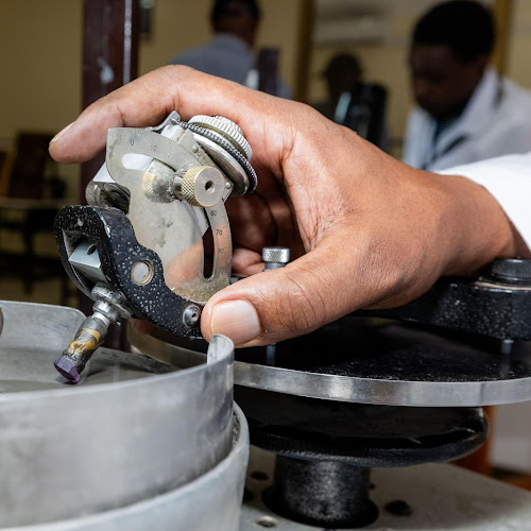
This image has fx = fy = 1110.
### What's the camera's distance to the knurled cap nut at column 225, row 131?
50.8 cm

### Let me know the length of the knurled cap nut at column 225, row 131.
2.9 cm

